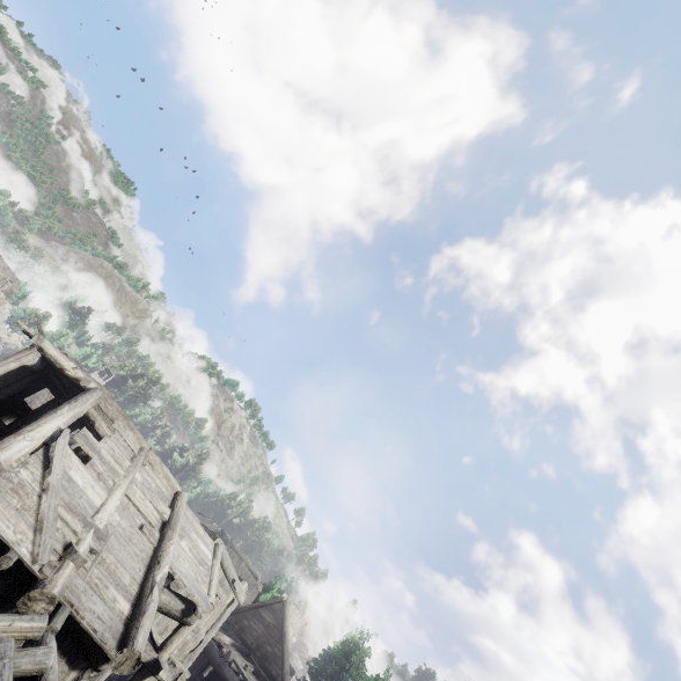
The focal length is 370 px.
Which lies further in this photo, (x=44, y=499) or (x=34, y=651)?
(x=44, y=499)

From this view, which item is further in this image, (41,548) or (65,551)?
(65,551)

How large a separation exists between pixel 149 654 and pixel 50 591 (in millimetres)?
5473

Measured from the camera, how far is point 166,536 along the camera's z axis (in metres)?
10.9

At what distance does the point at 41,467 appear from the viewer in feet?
27.3

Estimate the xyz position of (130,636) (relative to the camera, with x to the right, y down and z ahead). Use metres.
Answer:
(-4.36, 6.12, 7.77)

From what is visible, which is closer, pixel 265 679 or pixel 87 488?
pixel 87 488

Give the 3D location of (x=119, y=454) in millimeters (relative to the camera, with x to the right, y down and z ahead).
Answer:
(-6775, 3499, 11388)

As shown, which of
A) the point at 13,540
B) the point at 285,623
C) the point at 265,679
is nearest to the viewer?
the point at 13,540

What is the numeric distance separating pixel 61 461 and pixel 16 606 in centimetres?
287

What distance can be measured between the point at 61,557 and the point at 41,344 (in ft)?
23.2

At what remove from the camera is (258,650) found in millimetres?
20398

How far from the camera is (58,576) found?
7075 millimetres

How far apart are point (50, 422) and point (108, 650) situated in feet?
17.3

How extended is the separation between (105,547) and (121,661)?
233cm

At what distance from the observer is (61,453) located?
29.4ft

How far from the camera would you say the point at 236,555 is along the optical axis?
103 ft

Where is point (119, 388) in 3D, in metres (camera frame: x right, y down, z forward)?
(-47.19, 10.28, 79.02)

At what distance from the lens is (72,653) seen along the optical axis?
7.57 meters

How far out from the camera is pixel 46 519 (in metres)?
7.56

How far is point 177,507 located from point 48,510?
503cm

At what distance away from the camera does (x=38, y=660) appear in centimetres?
398

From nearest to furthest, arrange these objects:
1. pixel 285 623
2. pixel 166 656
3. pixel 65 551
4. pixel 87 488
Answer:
pixel 65 551
pixel 87 488
pixel 166 656
pixel 285 623
